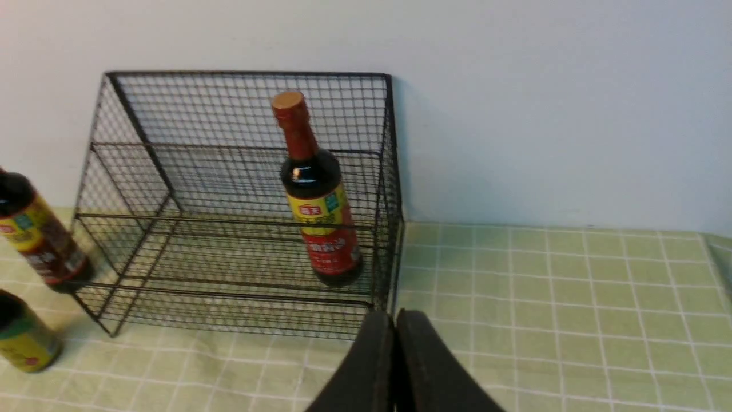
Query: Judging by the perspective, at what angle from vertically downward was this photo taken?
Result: About 48 degrees
